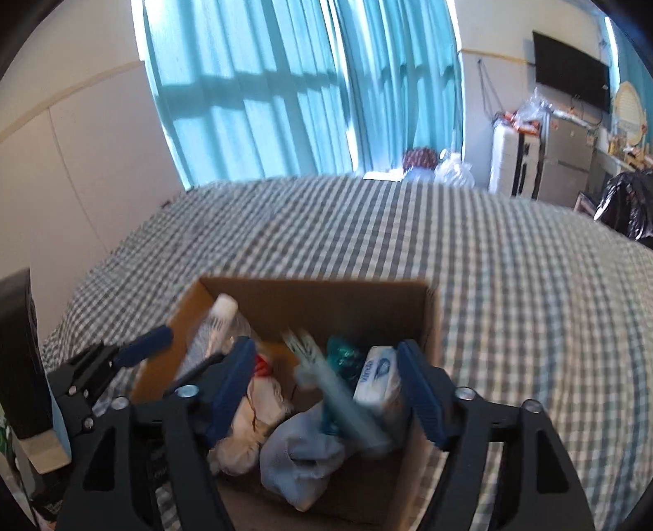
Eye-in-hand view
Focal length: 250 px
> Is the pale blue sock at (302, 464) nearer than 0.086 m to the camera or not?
no
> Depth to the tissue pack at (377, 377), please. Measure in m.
Close to 0.15 m.
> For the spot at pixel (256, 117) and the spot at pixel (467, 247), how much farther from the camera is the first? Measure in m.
It's 0.69 m farther away.
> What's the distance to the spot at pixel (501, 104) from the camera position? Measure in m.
The spot at pixel (501, 104) sits about 1.24 m away.
